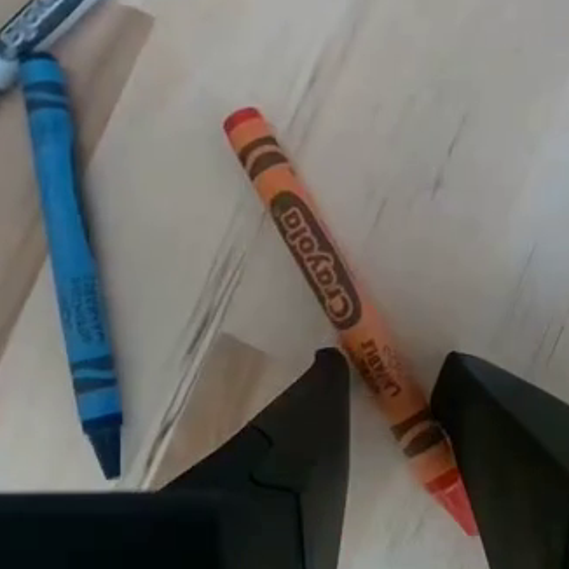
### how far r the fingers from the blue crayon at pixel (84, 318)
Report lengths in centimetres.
5.9 cm

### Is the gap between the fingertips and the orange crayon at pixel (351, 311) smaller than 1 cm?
no

